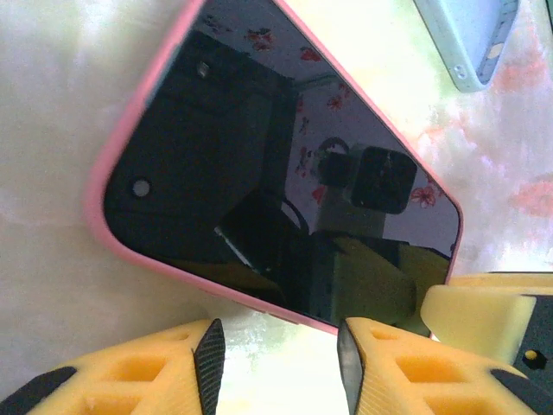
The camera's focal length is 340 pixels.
How much distance lies between the point at column 244, row 263 and the point at column 278, row 363, point to point (centimetres)? Leave out the unit.
4.4

What's the camera depth reading for the point at column 400, row 317 (centimetres)? Leave out the unit.
13.3

How far away does the point at column 278, row 363 sit from the point where this was shot (centimetres)? Leave out the unit.
11.0

Guess how far the point at column 76, row 36 is from the lens. (in centimetres) Leave out the unit.
7.1

In the actual world, the point at column 30, row 89 is how far from the point at column 400, row 317 (centimetres)? Leave out the unit.
13.5

Could you check which is nearer to the camera, the point at column 30, row 89 or the point at column 244, row 263?
point at column 30, row 89

